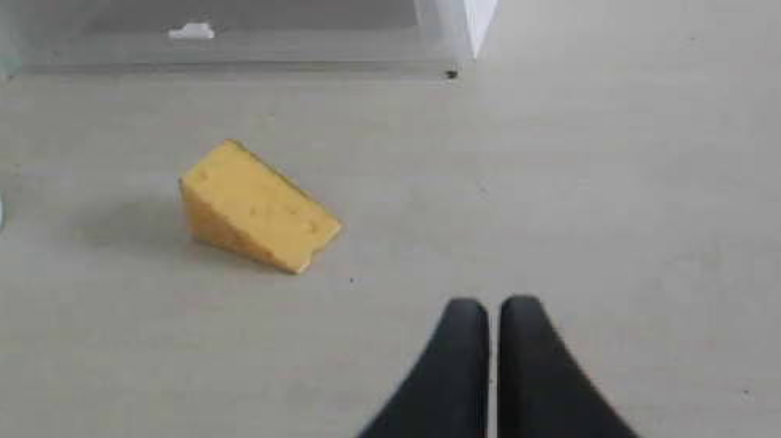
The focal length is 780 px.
- I'm wondering whether the sponge is less wide than 0.1 m.
[a] Yes
[b] No
- [a]
- i need the depth for the sponge
[a] 0.363 m
[b] 1.377 m
[c] 0.707 m
[d] 0.187 m
- [a]
- Along its longest axis, how long is the sponge?
[a] 0.069 m
[b] 0.035 m
- [a]
